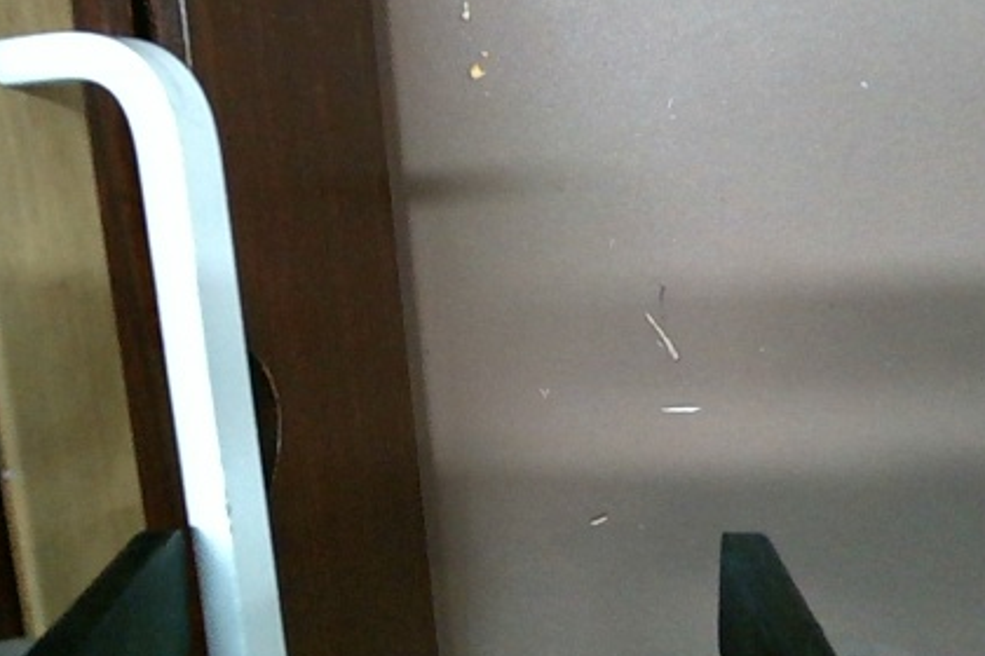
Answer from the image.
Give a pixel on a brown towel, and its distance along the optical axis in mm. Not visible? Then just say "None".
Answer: None
